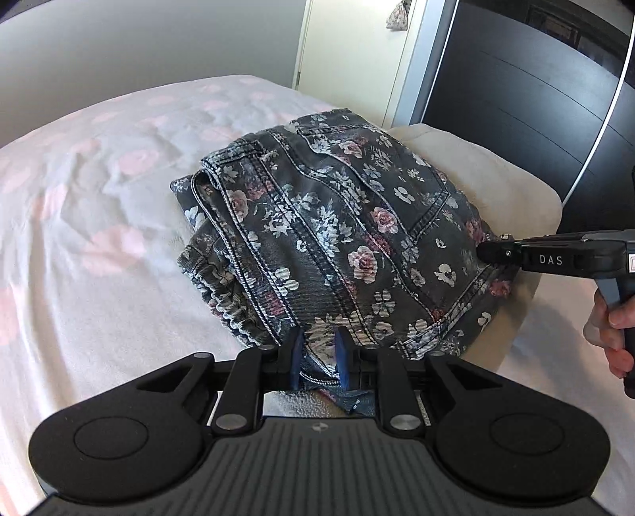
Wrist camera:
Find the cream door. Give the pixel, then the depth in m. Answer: <349, 52>, 1.357 meters
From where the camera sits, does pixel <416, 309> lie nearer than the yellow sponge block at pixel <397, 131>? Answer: no yellow sponge block in this image
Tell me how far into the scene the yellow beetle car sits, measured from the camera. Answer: can't see any yellow beetle car
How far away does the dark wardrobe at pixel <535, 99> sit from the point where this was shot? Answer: about 0.866 meters
